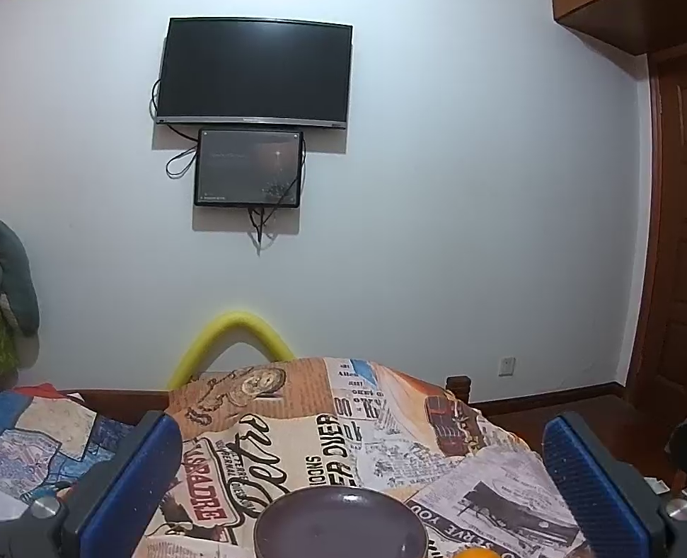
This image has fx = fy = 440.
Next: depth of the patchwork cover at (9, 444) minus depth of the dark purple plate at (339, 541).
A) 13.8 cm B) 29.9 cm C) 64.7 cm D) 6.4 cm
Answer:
B)
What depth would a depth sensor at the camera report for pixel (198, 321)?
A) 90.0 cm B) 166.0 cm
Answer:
B)
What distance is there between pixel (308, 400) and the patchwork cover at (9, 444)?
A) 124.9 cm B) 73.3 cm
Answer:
B)
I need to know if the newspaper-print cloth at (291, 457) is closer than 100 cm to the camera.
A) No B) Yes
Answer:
B)
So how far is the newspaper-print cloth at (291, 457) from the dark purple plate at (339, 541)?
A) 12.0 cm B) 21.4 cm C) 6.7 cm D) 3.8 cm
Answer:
B)
